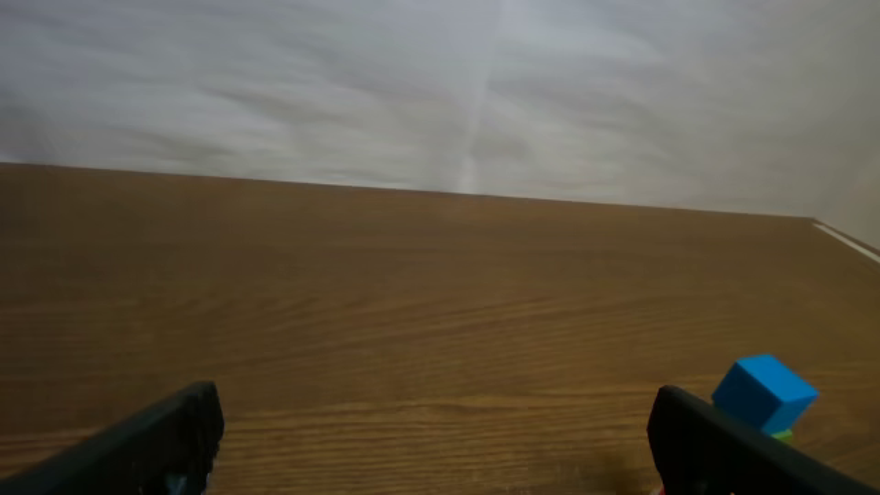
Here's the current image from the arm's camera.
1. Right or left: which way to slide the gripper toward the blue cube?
Right.
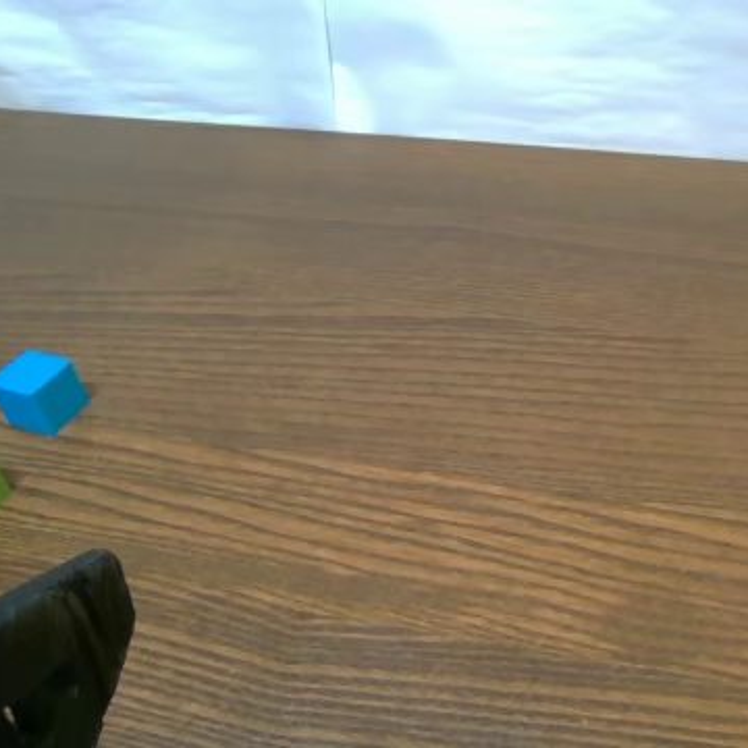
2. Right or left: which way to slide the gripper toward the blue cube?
Left.
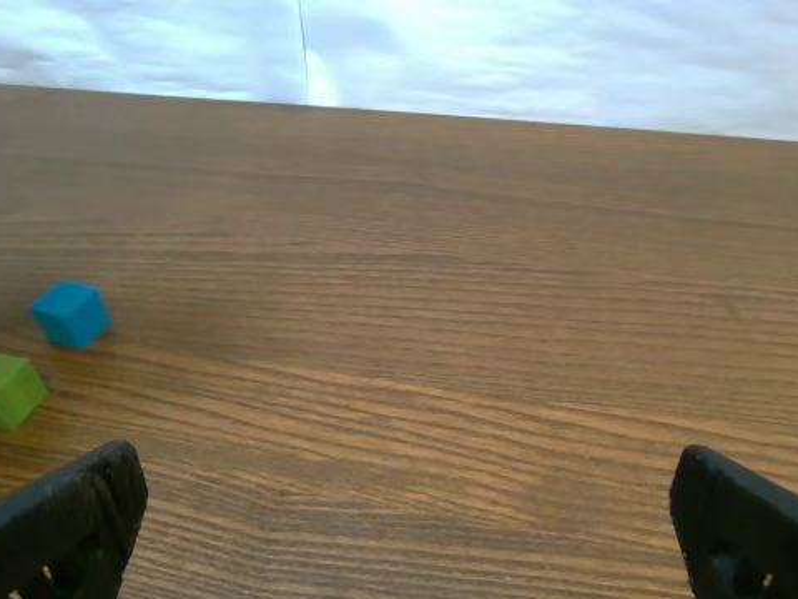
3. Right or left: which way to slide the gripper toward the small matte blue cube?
Left.
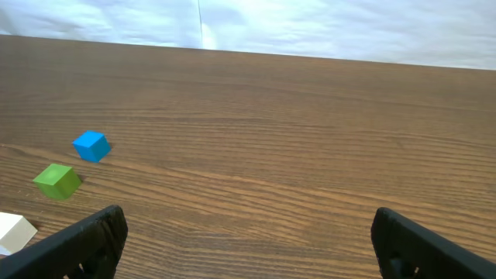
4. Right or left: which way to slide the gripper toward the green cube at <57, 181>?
Left.
